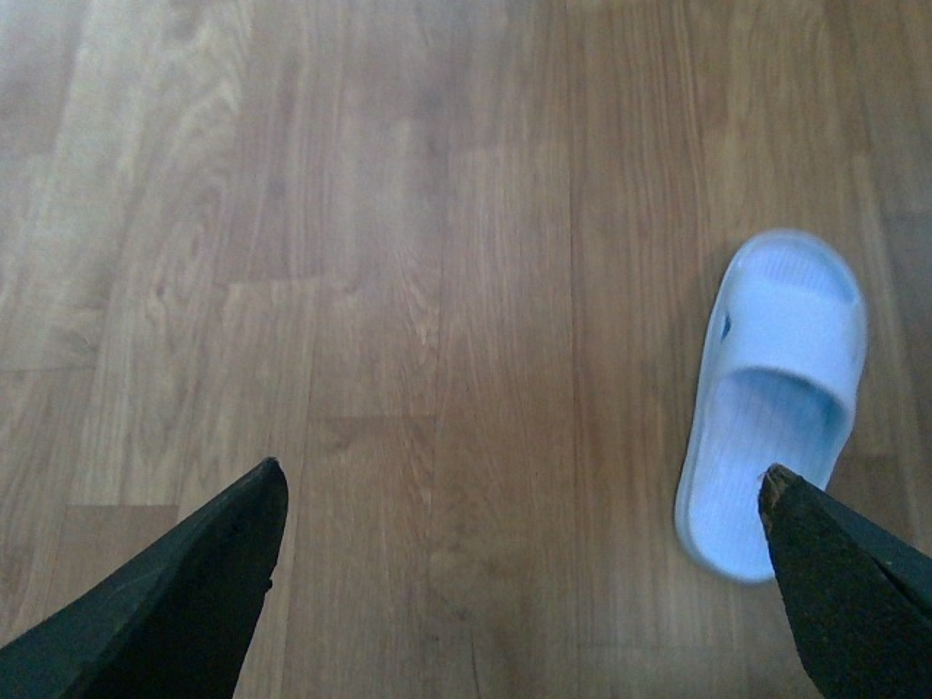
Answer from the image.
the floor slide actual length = 0.25 m
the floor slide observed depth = 0.39 m
